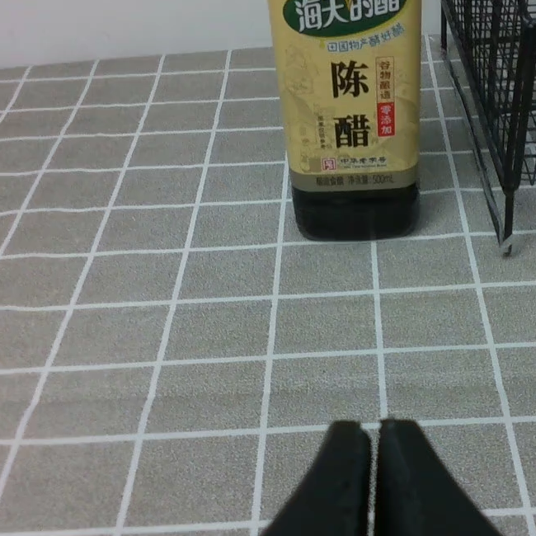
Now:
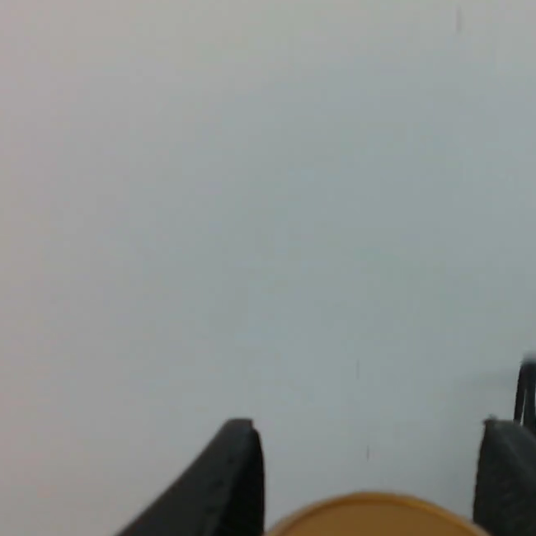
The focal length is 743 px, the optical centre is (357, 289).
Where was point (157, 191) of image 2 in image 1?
out of view
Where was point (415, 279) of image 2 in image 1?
out of view
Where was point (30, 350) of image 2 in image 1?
out of view
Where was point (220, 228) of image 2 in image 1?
out of view
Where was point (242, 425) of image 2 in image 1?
on the gripper
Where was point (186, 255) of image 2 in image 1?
out of view
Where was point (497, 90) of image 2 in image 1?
out of view
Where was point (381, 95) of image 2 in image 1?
out of view
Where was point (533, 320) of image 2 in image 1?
out of view
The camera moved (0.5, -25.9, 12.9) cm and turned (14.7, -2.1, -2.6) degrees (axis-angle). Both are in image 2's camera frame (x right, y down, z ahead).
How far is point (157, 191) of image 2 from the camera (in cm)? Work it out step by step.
Match in image 1: out of view, so can't triangulate
Depth: about 30.5 cm
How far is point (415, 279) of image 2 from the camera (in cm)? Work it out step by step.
Match in image 1: out of view, so can't triangulate
Depth: about 32.3 cm
